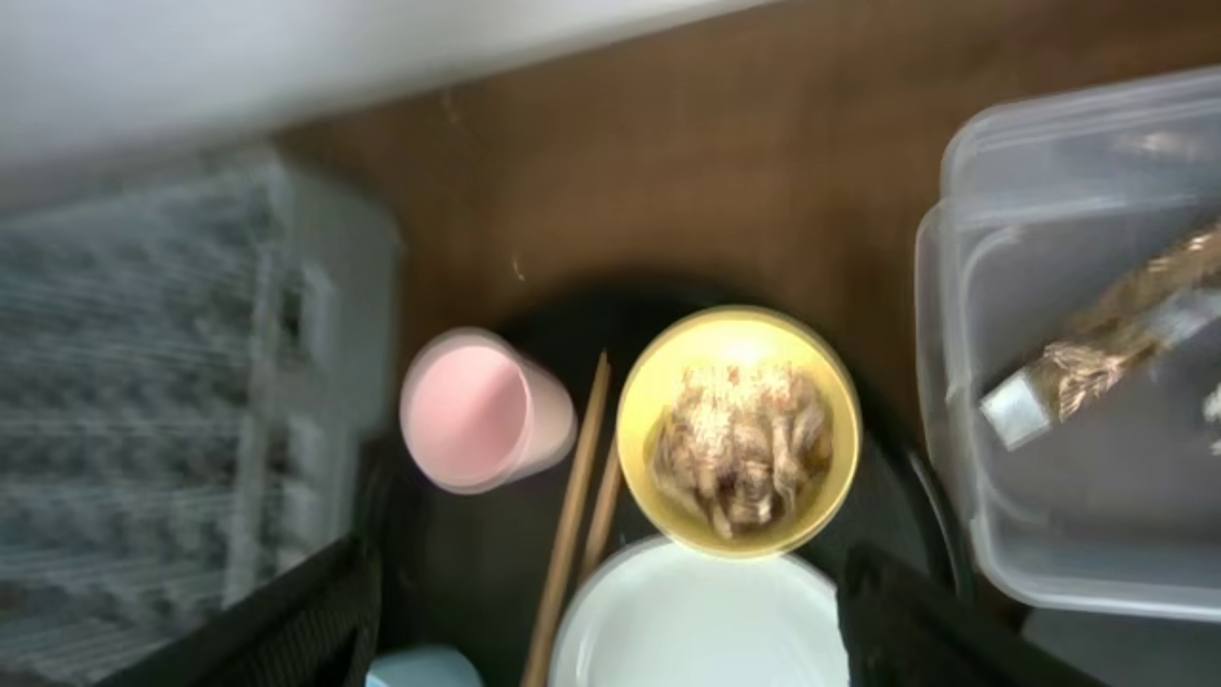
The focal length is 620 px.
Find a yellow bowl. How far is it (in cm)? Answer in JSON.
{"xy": [739, 334], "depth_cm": 34.2}
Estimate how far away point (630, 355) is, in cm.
38.7
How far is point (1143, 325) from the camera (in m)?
0.276
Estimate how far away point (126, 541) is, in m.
0.479
